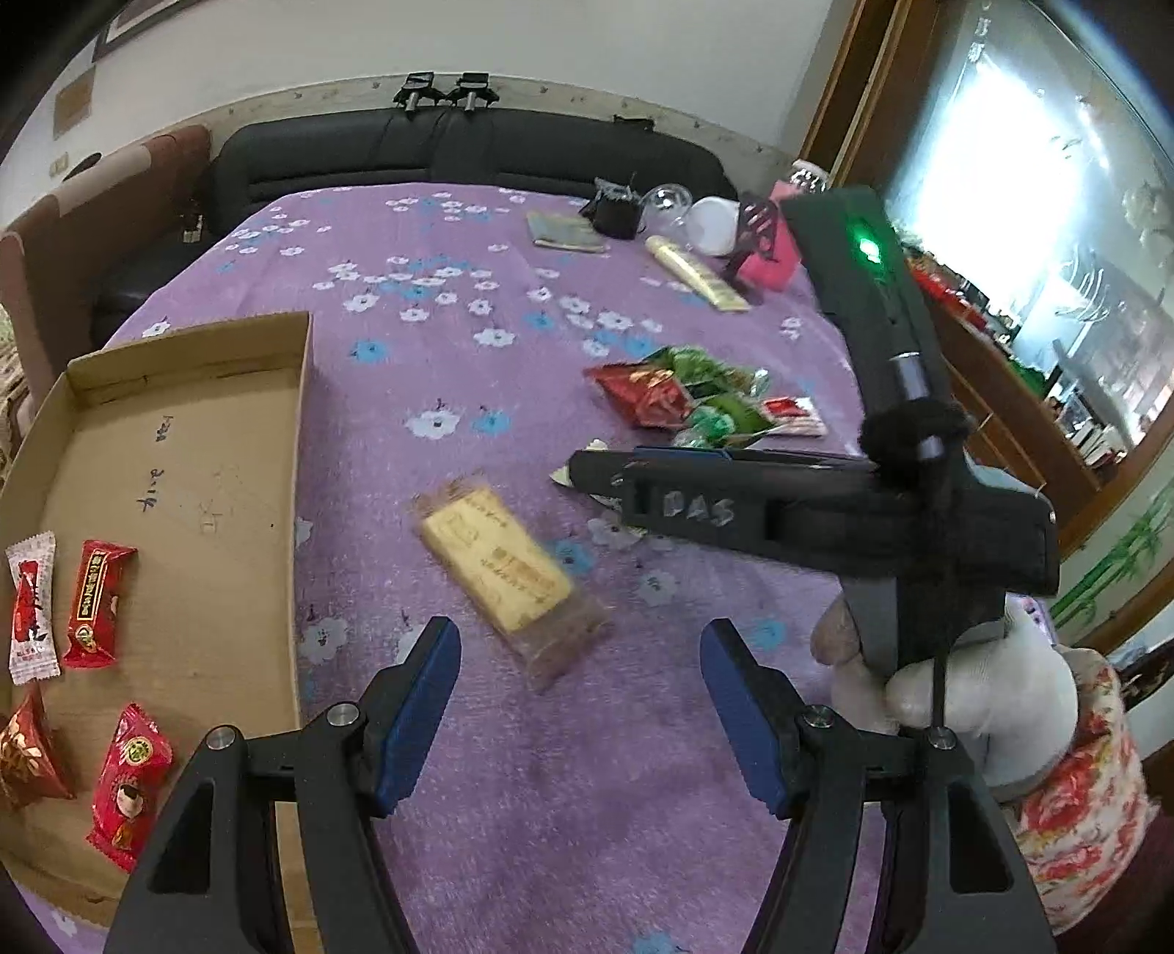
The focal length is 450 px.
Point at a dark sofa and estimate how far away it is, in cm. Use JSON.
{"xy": [456, 147], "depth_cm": 100.3}
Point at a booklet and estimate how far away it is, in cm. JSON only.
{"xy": [566, 232], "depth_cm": 44.8}
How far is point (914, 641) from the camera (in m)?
0.100
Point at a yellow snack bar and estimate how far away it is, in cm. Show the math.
Location: (507, 569)
Opposite edges: (470, 602), (541, 546)
Apparent size = √((541 − 470)² + (602 − 546)²) = 90 px
Real size ≈ 3.7 cm
Distance = focal length × real size ÷ apparent size = 450 × 3.7 ÷ 90 = 18.5 cm
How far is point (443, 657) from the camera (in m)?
0.105
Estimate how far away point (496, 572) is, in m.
0.175
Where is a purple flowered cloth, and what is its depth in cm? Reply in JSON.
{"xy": [456, 331], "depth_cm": 28.4}
